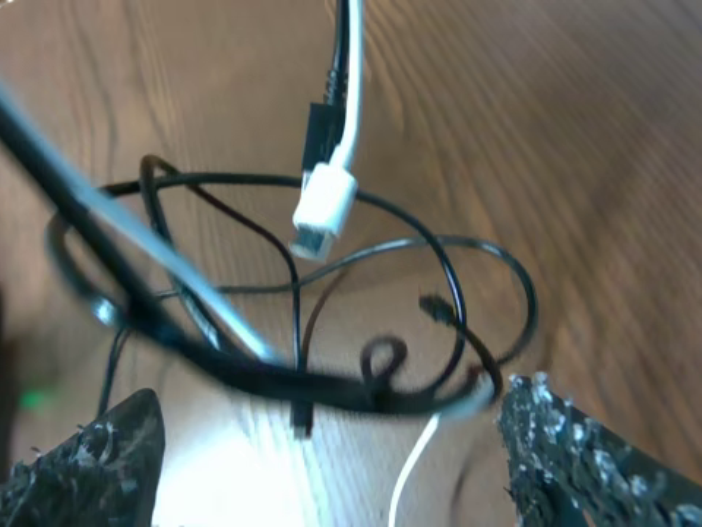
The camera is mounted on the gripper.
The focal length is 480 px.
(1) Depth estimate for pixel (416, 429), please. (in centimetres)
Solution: ~27.8 centimetres
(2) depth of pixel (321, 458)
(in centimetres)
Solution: ~28.5 centimetres
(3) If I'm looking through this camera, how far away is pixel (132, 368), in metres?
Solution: ~0.342 metres
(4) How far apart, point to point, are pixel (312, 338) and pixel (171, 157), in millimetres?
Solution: ~222 millimetres
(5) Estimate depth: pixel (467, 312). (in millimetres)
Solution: ~297 millimetres
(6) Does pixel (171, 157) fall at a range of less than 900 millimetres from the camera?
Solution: yes
